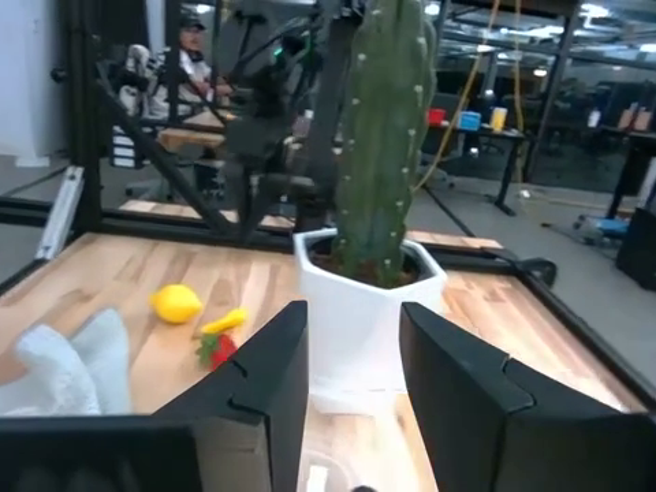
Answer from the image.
(1) Tell me how far it is between the spot at pixel (197, 320) and the spot at pixel (597, 204). I need it in cm. Round it.
Solution: 529 centimeters.
(2) What is the distance between the camera and the spot at pixel (197, 320)? I need it in cm. Round it.
Solution: 52 centimeters.
(3) Depth ordering question: the spot at pixel (233, 295) in front of the spot at pixel (528, 81) relative to the camera? Write 1 for yes and 0 for no.
Solution: 1
